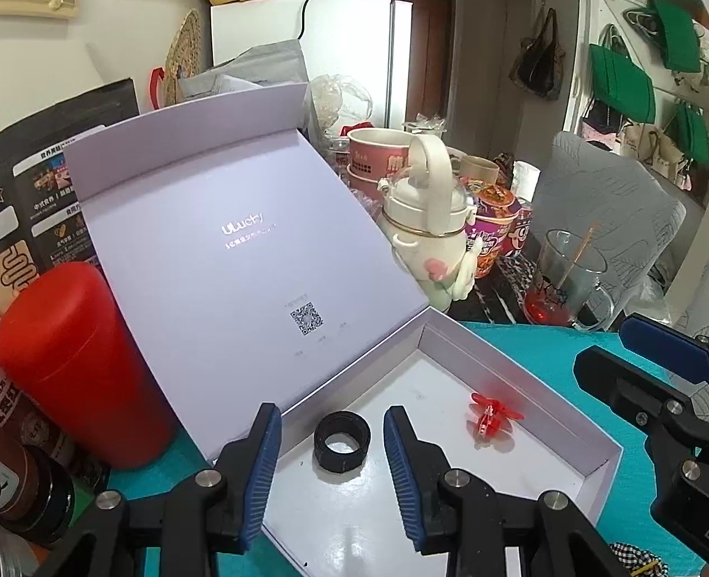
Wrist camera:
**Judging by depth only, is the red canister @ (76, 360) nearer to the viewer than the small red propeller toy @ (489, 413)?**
Yes

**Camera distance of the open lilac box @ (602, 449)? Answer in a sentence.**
It's about 20.1 cm away.

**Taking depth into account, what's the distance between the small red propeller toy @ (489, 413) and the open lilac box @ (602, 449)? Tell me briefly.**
About 11.1 cm apart.

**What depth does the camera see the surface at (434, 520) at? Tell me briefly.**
Around 6.3 cm.

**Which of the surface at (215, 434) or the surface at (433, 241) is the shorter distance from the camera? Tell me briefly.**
the surface at (215, 434)

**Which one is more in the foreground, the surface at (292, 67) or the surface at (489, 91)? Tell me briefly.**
Should be the surface at (292, 67).

